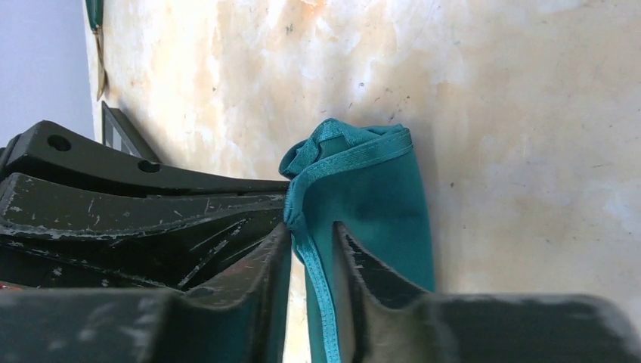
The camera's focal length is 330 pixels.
How far off is the surface at [120, 52] from the surface at [332, 83] (mm)? Digits only.
390
How far is the surface at [332, 83] from where the picture was taken (mm)? Digits only.
177
What depth would a depth sensor at the camera report for the surface at [342, 138] (mm)? Digits only.
142
What's the range from the camera to the surface at [555, 138] (mm)? Digits only.
110
Tell me the distance between the surface at [518, 48] and the surface at [246, 136]. Use mm. Digits only.
179
how much further back is the surface at [246, 136] compared to the surface at [518, 48]
Use mm. Digits only.
128
Give me the depth of the surface at [618, 221]. Use mm. Digits only.
101
